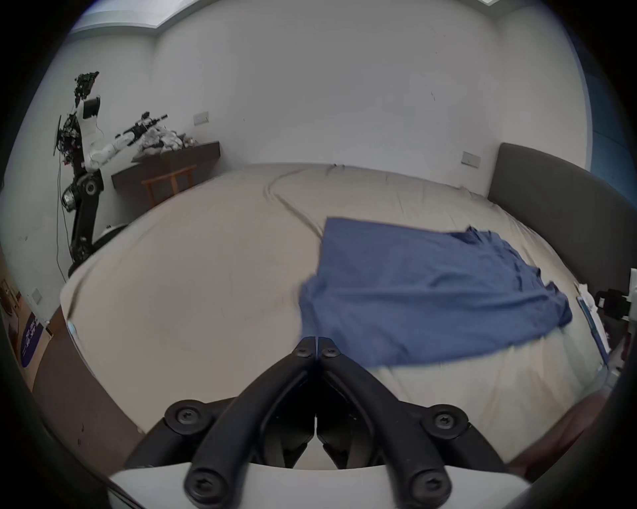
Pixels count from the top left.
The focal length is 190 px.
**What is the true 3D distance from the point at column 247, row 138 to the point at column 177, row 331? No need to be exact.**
~148 centimetres

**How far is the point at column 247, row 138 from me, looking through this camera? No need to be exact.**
~122 centimetres

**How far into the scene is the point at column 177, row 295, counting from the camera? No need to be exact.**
~27 centimetres

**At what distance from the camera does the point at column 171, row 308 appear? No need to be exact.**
~24 centimetres

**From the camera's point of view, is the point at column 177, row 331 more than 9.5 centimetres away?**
Yes

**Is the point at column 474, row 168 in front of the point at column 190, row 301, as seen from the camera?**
No

